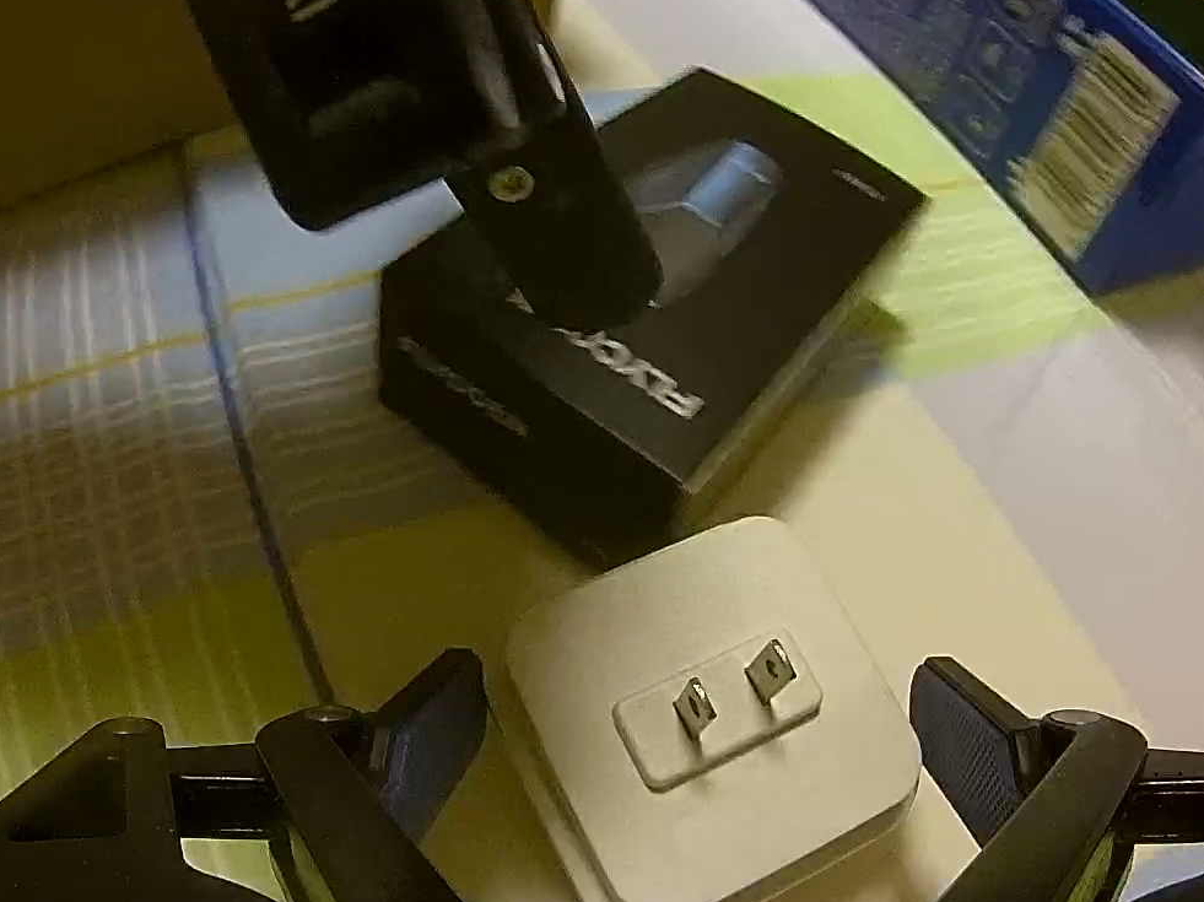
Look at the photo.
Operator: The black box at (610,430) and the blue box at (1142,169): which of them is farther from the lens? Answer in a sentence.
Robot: Comparing the blue box at (1142,169) and the black box at (610,430), the more distant object is the blue box.
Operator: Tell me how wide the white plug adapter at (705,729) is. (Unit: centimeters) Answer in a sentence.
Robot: The physical width of the white plug adapter at (705,729) comes out to 5.3 cm.
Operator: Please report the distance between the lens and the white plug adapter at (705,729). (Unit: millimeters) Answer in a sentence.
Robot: Looking through the camera, the white plug adapter at (705,729) is about 120 mm away.
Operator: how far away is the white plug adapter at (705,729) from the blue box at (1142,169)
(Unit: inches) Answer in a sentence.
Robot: Going straight from the blue box at (1142,169) to the white plug adapter at (705,729) covers 9.5 in.
